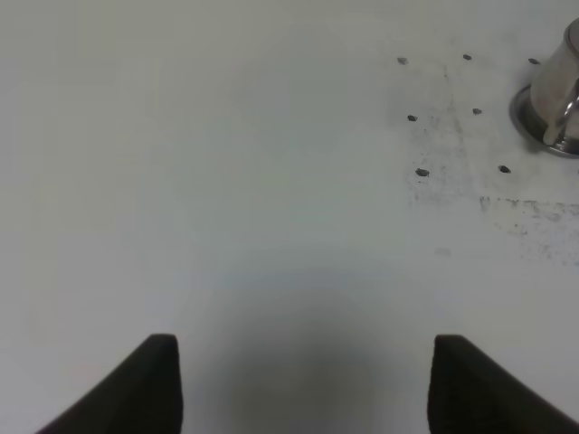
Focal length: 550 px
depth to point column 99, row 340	36cm
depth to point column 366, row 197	44cm
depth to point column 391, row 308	38cm
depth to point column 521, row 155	47cm
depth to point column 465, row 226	42cm
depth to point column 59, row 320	37cm
